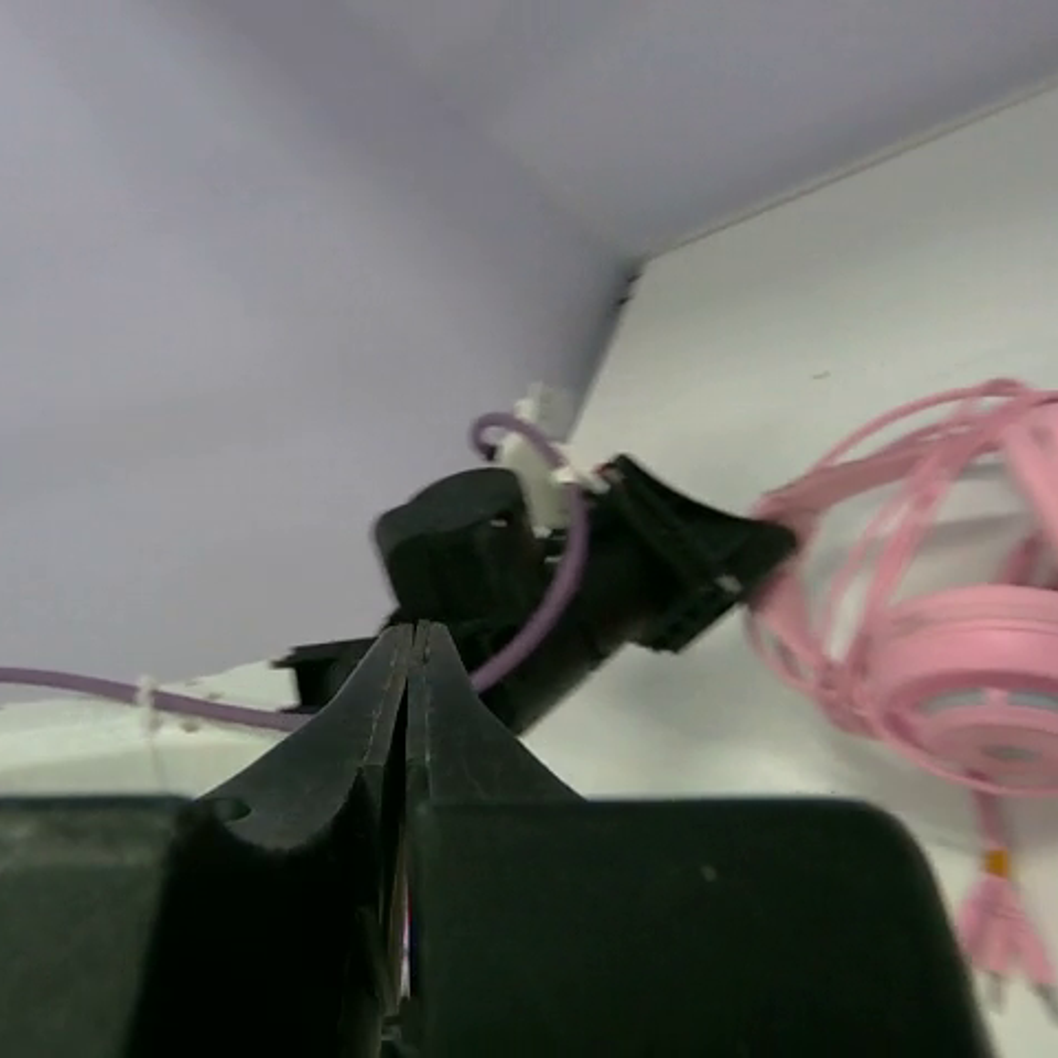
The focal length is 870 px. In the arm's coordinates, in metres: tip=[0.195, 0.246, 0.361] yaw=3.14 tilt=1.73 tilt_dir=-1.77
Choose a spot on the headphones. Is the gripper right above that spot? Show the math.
Headphones: pixel (1008, 684)
Where the gripper would land: right of the picture
Gap right in the picture ≈ 0.035 m (measured parallel to the ground, though from here the point appears left of the landing spot)
Gap up in the picture ≈ 0.120 m
Picture right, in the arm's axes = (cos(yaw), sin(yaw)) = (cos(3.14), sin(3.14)) = (-1.000, 0.002)
Picture up, in the arm's axes = (-sin(yaw), cos(yaw)) = (-0.002, -1.000)
Move = gap right · picture right + gap up · picture up = 0.035 · (-1.000, 0.002) + 0.120 · (-0.002, -1.000) = (-0.035, -0.120) m
Goal = tip + move = (0.195, 0.246) + (-0.035, -0.120) = (0.160, 0.126) m
Length of the move = √((-0.035)² + (-0.120)²) = 0.125 m
Lined up (within 0.02 m)? 0.125 ≥ 0.02, so no
